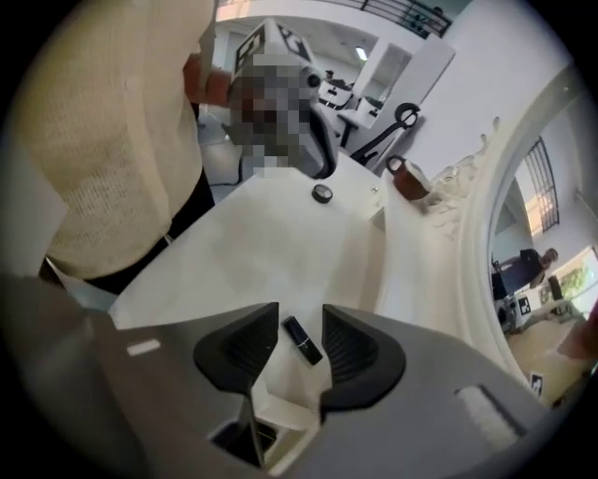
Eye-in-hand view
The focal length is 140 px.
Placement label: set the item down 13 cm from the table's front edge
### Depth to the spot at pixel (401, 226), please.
239 millimeters, roughly.

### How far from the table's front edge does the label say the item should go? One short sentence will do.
The label says it should go 13 cm from the table's front edge.

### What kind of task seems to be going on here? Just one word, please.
Grasping

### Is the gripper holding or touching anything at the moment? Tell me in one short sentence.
The gripper doesn't appear to be holding anything yet, but a small dark tube lies between its open jaws.

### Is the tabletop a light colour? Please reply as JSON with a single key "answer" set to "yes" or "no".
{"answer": "yes"}

